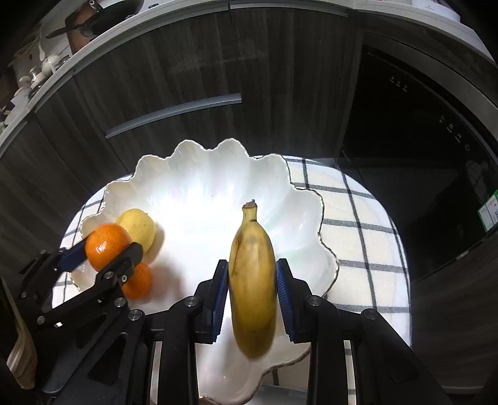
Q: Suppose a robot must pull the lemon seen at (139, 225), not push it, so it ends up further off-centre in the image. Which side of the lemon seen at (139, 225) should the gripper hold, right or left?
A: Left
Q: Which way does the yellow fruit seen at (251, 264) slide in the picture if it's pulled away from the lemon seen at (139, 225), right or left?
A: Right
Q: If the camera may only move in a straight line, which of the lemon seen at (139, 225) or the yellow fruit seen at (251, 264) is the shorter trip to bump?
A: The yellow fruit
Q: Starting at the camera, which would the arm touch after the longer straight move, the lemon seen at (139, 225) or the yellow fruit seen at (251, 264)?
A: The lemon
